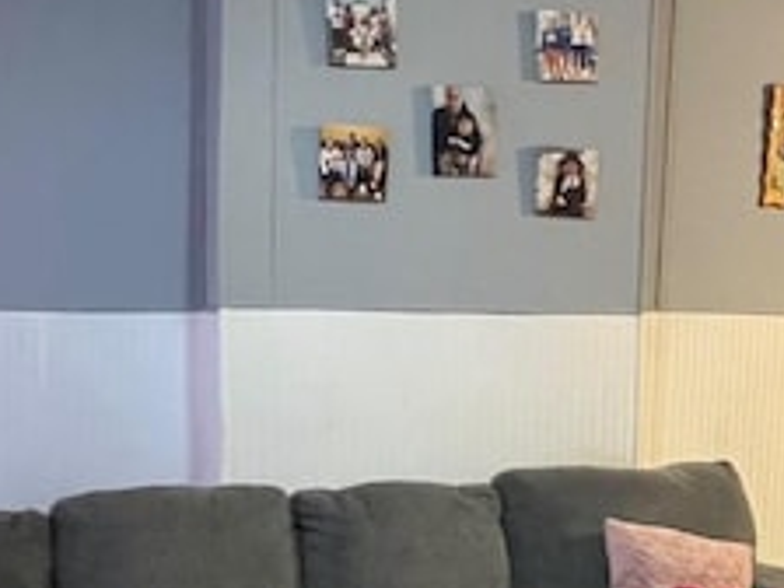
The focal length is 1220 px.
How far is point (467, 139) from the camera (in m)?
3.373
